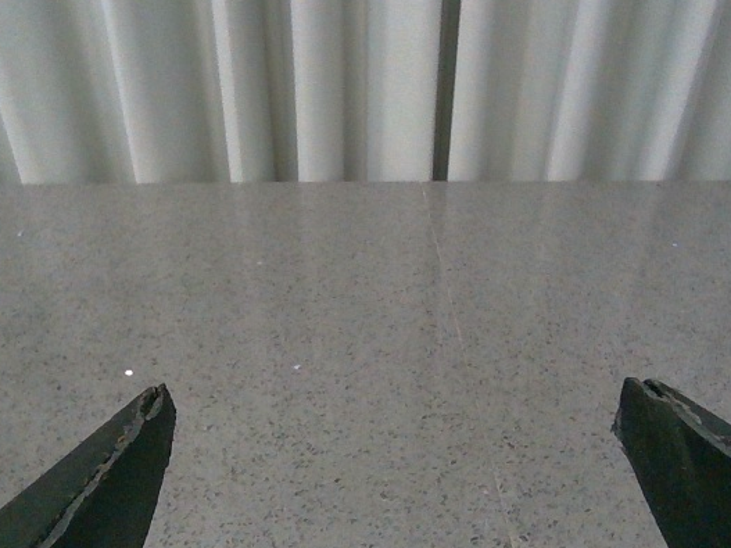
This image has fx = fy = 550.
- Depth estimate for the surface at (343, 50), please.
- approx. 0.614 m
- Depth estimate for the surface at (225, 522), please.
- approx. 0.258 m
- Depth estimate for the surface at (398, 117), please.
- approx. 0.638 m
